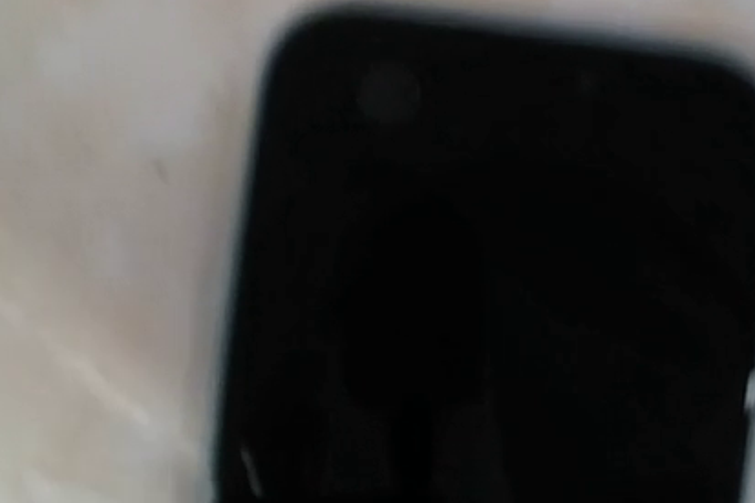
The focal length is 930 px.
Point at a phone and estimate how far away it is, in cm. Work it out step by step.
Position in the image: (499, 299)
Opposite edges: (232, 324), (751, 385)
Apparent size = sqrt((751 - 232)^2 + (385 - 324)^2) = 523 px
Physical size: about 7.3 cm
Distance from the camera = focal length * physical size / apparent size = 930 * 7.3 / 523 = 13.0 cm
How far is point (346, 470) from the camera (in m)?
0.121
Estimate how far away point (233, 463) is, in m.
0.124
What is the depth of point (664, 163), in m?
0.130
